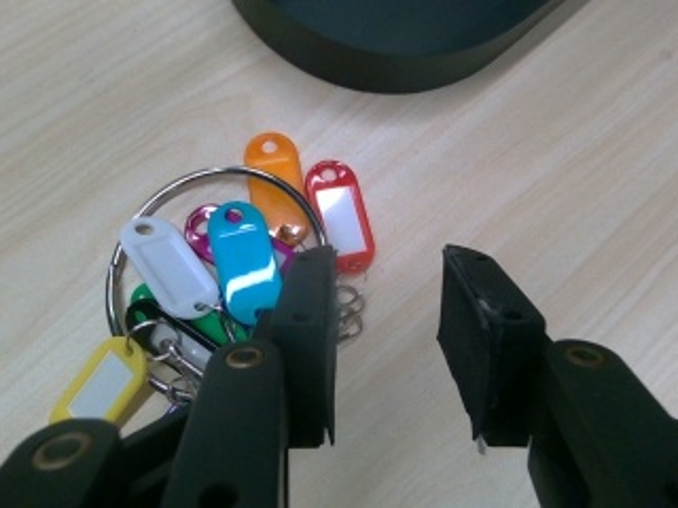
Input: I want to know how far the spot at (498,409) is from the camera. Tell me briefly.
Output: Somewhere near 0.079 m.
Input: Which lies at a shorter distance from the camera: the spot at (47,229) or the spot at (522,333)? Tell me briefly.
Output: Should be the spot at (522,333).
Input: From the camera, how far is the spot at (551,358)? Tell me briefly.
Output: 0.070 m from the camera.
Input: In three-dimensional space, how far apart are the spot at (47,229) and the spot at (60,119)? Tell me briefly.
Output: Around 0.045 m.
